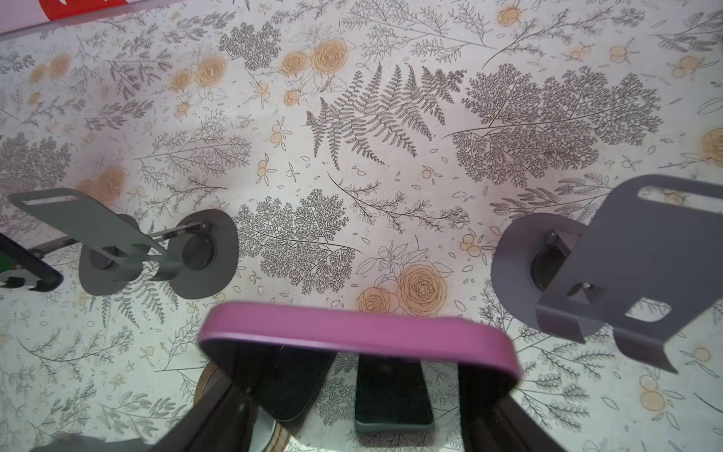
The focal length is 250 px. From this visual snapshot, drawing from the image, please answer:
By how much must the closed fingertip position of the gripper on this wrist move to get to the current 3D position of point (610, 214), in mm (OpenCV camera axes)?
(109, -53, 13)

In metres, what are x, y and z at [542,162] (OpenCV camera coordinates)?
(0.152, -0.044, 0.207)

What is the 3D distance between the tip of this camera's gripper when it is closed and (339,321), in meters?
0.054

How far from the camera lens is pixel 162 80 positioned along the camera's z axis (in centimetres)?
31.3

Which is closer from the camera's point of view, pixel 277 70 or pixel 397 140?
pixel 397 140

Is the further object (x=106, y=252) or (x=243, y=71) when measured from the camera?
(x=243, y=71)

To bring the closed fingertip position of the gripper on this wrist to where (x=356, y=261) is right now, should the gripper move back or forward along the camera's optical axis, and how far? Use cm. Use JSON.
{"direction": "forward", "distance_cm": 12.8}

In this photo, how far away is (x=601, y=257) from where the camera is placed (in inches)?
4.64

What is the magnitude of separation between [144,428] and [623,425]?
0.381 meters

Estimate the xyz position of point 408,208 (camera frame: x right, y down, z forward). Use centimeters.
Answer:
(4.5, -1.0, 22.2)

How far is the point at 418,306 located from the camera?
205 millimetres

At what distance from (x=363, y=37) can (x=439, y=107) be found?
11.2 centimetres

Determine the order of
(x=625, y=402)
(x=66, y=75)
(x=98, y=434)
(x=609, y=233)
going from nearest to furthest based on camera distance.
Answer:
(x=609, y=233), (x=625, y=402), (x=98, y=434), (x=66, y=75)

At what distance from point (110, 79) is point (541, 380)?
55.9 cm

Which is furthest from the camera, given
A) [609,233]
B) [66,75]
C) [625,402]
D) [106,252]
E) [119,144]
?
[66,75]

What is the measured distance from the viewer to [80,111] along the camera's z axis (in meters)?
0.334

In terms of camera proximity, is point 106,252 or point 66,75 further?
point 66,75

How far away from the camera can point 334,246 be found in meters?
0.229

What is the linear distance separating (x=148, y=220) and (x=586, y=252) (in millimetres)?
373

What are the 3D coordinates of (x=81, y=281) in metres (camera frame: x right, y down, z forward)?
(-0.304, 0.063, 0.279)

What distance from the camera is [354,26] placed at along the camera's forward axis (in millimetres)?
270

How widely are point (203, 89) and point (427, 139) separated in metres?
0.264

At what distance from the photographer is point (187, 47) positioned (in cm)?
31.5

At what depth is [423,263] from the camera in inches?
8.30

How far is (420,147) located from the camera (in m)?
0.230

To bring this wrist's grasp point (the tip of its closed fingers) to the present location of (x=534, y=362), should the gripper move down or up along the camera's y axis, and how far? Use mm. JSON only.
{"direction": "down", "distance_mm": 46}

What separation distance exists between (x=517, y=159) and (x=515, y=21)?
12.9 cm
